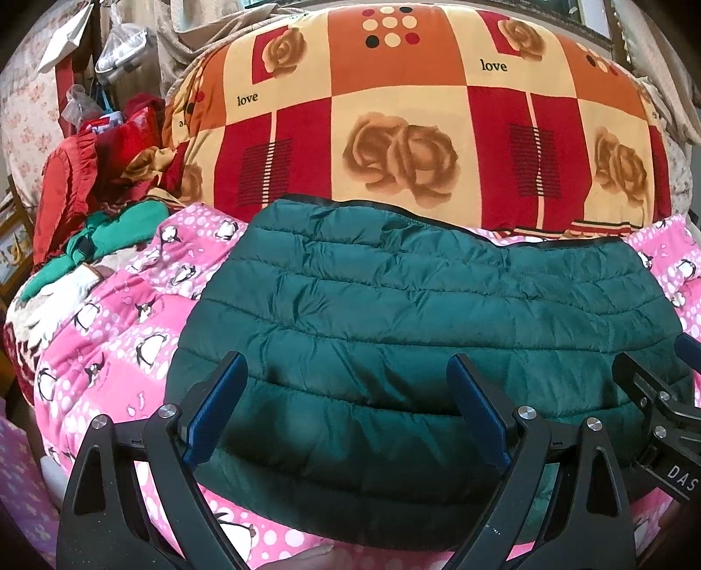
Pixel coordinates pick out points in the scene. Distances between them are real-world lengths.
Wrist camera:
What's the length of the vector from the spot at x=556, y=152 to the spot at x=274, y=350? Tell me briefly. ~22in
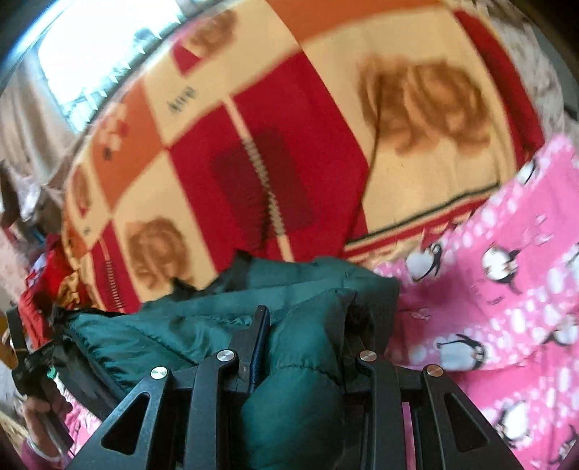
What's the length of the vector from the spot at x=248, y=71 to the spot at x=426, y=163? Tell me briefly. ~10in
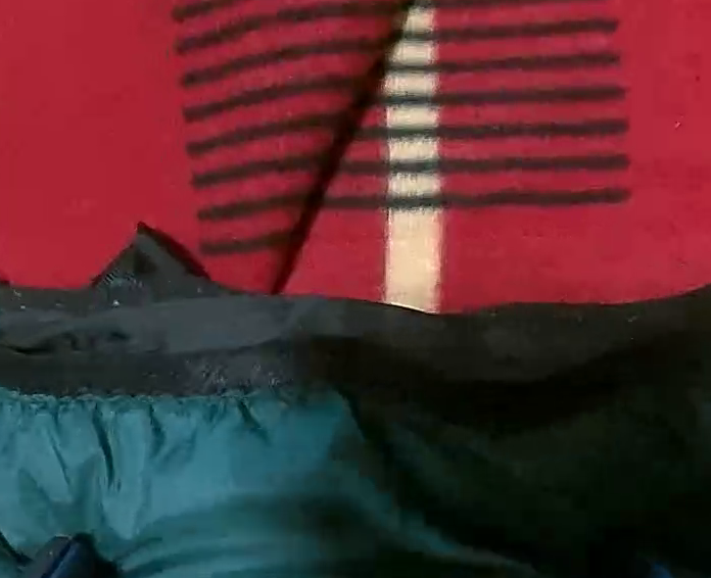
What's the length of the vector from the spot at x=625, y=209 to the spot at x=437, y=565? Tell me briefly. ~4in
